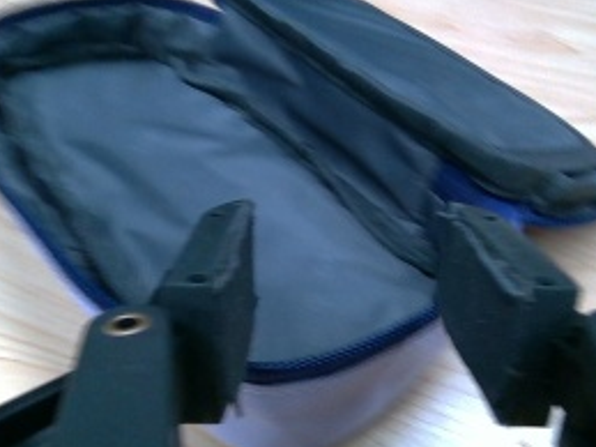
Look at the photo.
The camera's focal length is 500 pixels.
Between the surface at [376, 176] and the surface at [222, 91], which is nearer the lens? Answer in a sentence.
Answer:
It's the surface at [376, 176].
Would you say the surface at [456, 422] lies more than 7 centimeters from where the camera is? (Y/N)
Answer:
Y
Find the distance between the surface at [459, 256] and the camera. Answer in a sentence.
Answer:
I'd estimate 9.1 centimeters.
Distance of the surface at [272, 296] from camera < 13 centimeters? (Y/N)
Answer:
N
